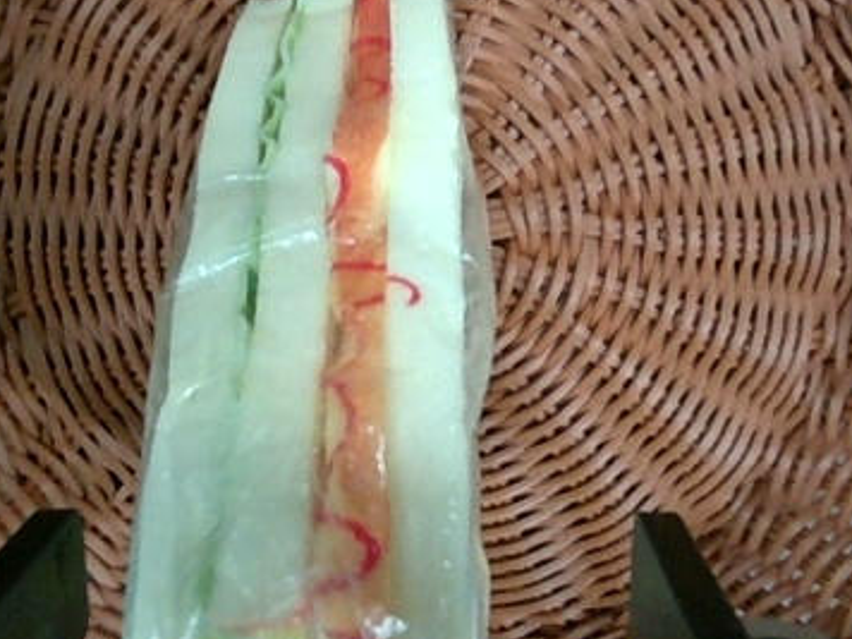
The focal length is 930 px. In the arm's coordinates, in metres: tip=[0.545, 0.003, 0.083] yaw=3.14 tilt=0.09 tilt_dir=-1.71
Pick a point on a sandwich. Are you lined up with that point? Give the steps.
Sandwich: pixel (314, 431)
Going straight down, the gripper lands at: (365, 524)
Gap right in the picture ≈ -0.006 m
Gap up in the picture ≈ 0.024 m
Picture right, in the arm's axes = (cos(yaw), sin(yaw)) = (cos(3.14), sin(3.14)) = (-1.000, 0.002)
Picture up, in the arm's axes = (-sin(yaw), cos(yaw)) = (-0.002, -1.000)
Move = gap right · picture right + gap up · picture up = -0.006 · (-1.000, 0.002) + 0.024 · (-0.002, -1.000) = (0.006, -0.024) m
Target = tip + move = (0.545, 0.003) + (0.006, -0.024) = (0.551, -0.021) m
Length of the move = √(0.006² + (-0.024)²) = 0.025 m
Lined up (within 0.02 m)? 0.025 ≥ 0.02, so no
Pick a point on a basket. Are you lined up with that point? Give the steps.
Basket: pixel (810, 118)
Going straight down, the gripper lands at: (365, 524)
Gap right in the picture ≈ 0.106 m
Gap up in the picture ≈ 0.073 m
Picture right, in the arm's axes = (cos(yaw), sin(yaw)) = (cos(3.14), sin(3.14)) = (-1.000, 0.002)
Picture up, in the arm's axes = (-sin(yaw), cos(yaw)) = (-0.002, -1.000)
Move = gap right · picture right + gap up · picture up = 0.106 · (-1.000, 0.002) + 0.073 · (-0.002, -1.000) = (-0.106, -0.073) m
Target = tip + move = (0.545, 0.003) + (-0.106, -0.073) = (0.439, -0.070) m
Length of the move = √((-0.106)² + (-0.073)²) = 0.129 m
Lined up (within 0.02 m)? 0.129 ≥ 0.02, so no
